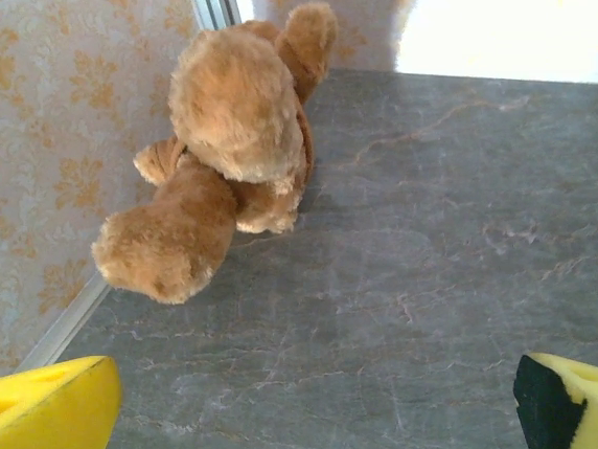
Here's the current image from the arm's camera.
> What depth does the camera see the spot at <43, 363> at, in metres?
0.306 metres
> Which object, the spot at <461, 269> or the spot at <390, 189>, has more distance to the camera?
the spot at <390, 189>
> Which of these is closer to the viewer: the spot at <7, 423> or the spot at <277, 108>?
the spot at <7, 423>
> The spot at <515, 97> is how far from the camera, in metres?
0.408 metres
